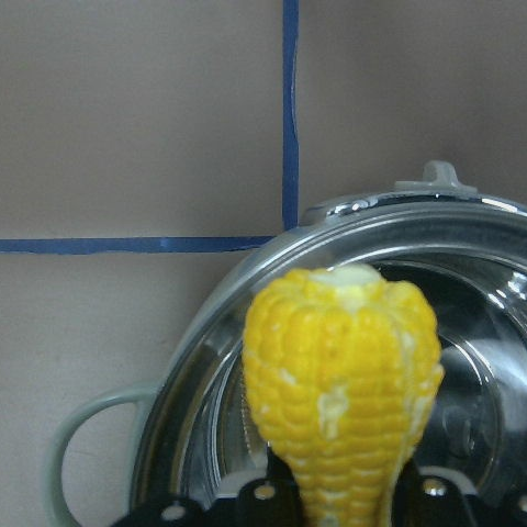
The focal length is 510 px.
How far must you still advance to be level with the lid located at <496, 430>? 10.7 centimetres or so.
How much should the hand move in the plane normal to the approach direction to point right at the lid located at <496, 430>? Shift 9.6 centimetres right and 4.3 centimetres down.
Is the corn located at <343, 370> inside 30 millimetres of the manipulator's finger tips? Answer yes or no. No.
